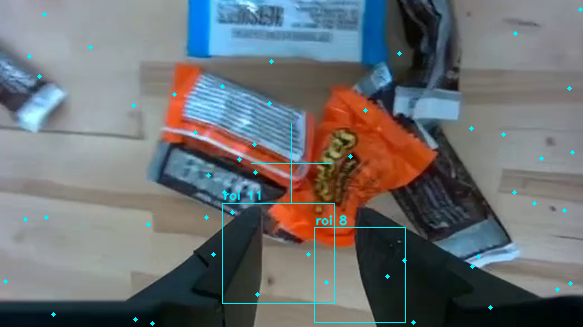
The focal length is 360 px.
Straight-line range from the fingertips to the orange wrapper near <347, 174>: 5 centimetres.
